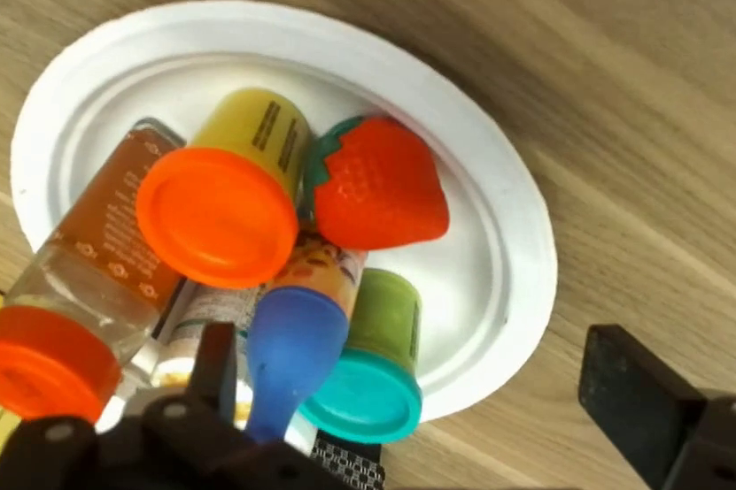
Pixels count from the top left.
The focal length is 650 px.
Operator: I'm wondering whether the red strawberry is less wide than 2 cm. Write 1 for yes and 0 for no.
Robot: 0
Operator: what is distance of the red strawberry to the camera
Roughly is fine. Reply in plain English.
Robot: It's 20 cm away.
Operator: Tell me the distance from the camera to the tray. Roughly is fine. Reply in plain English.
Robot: I'd estimate 21 cm.
